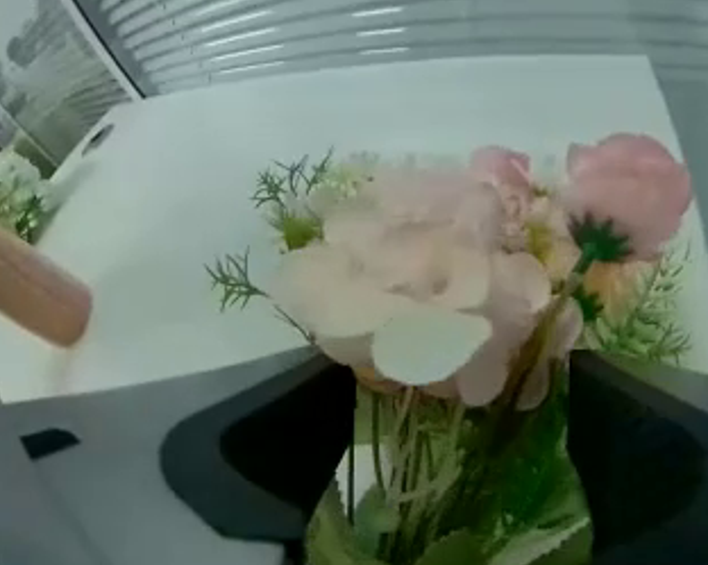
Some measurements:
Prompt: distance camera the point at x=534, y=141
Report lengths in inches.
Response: 7.2

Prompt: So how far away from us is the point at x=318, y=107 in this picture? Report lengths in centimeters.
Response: 28.9

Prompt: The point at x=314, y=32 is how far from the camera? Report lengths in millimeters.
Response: 289

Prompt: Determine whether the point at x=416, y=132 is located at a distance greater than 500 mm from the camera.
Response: Nope.

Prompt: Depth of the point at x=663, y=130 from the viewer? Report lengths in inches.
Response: 5.6

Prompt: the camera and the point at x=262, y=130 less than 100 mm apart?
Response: Nope.

